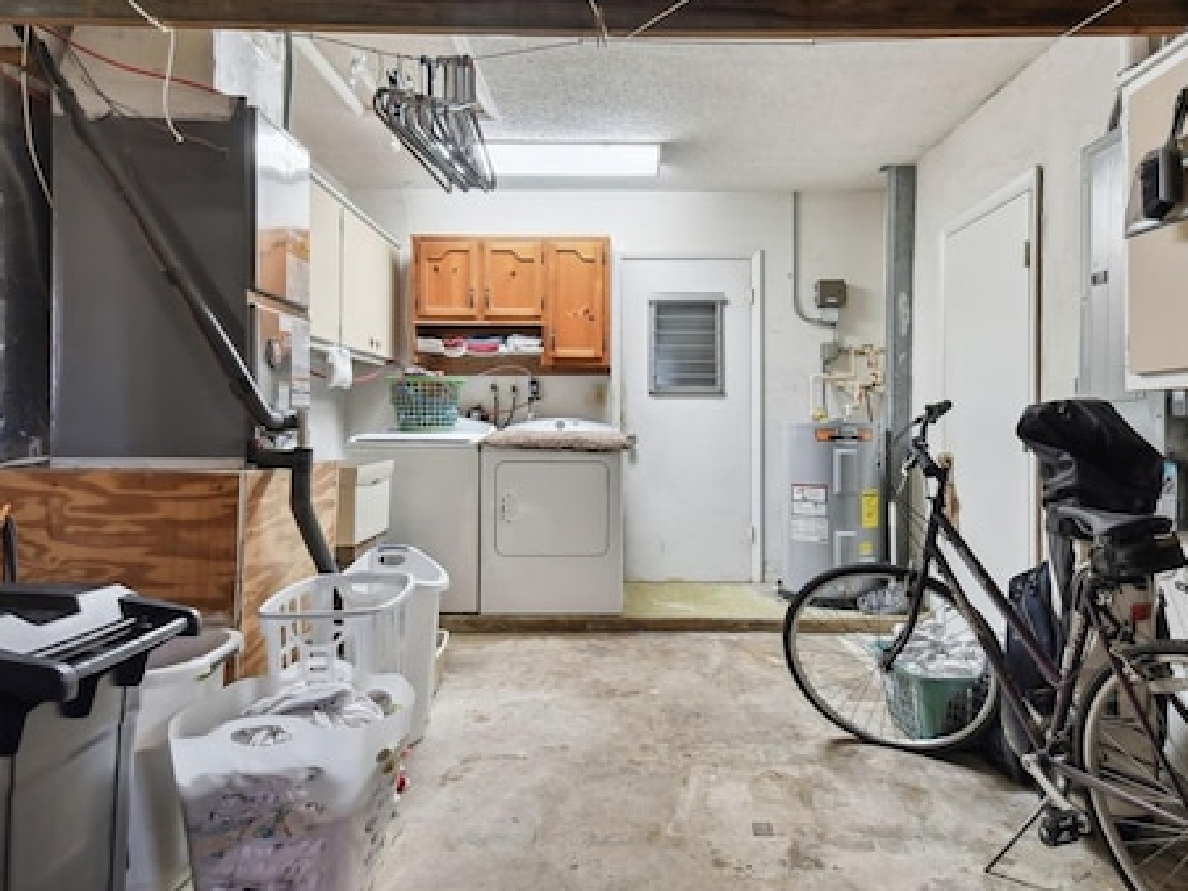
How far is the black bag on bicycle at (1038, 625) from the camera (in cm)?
185.4
